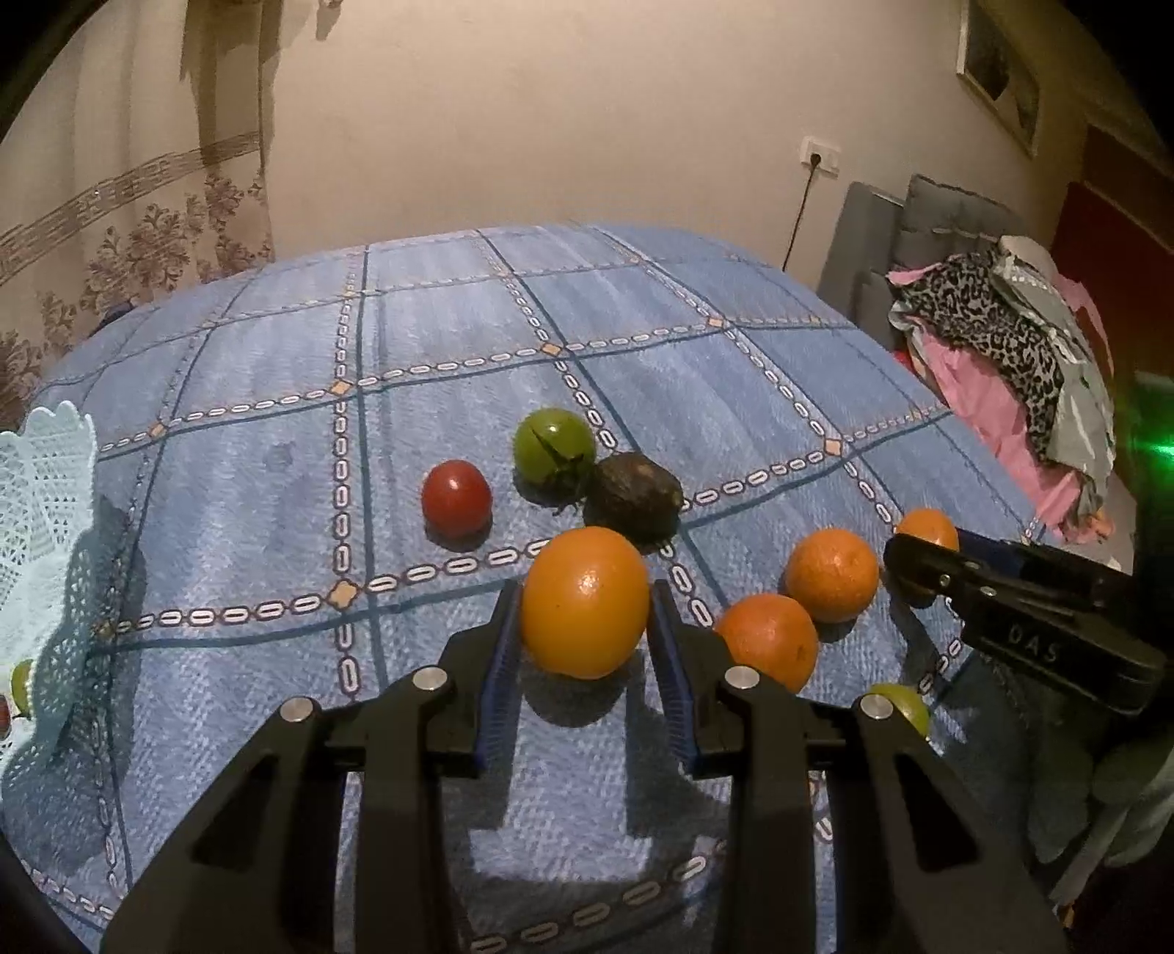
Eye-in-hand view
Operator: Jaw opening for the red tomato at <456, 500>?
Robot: Somewhere near 2.7 centimetres.
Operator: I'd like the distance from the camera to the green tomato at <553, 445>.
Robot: I'd say 17.5 centimetres.
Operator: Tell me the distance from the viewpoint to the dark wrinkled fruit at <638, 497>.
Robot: The camera is 16.6 centimetres from the dark wrinkled fruit at <638, 497>.
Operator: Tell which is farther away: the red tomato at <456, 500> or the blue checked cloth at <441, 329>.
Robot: The more distant is the blue checked cloth.
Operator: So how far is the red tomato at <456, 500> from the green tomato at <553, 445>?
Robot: Estimated: 4.3 centimetres.
